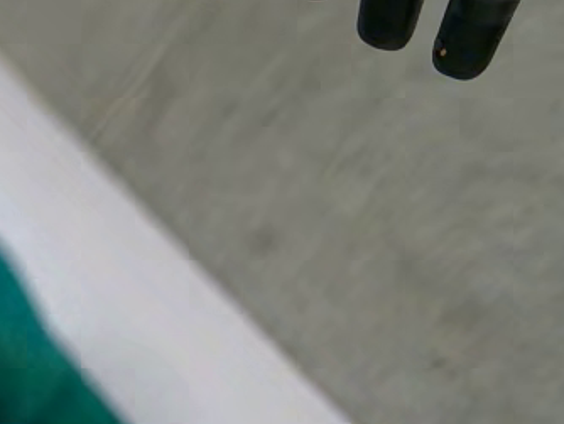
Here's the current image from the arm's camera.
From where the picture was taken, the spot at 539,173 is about 60.7 centimetres away.
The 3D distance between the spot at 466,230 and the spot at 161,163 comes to 30.6 centimetres.
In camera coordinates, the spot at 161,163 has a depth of 69.3 centimetres.
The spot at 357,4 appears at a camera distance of 62.5 centimetres.
